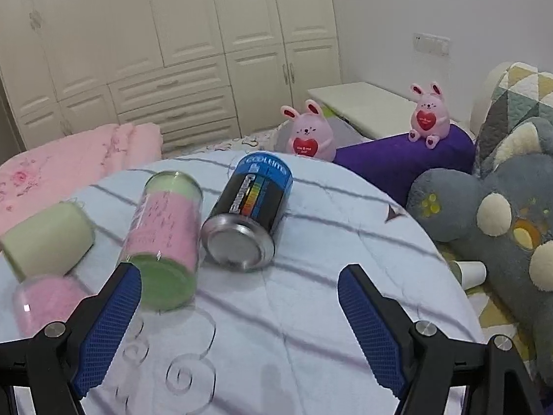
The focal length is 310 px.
Input: Would someone who claims the paper cup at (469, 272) lies right of the image centre be mistaken?
Options: no | yes
Output: no
Input: Relative to the paper cup, does the pink-labelled jar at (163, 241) belong to the foreground or the background of the shot?
Options: the background | the foreground
Output: the foreground
Input: If the pink-labelled jar slid steadily leftward across the picture while the paper cup stayed put, would their side-to-side gap shrink at first?
Options: no | yes
Output: no
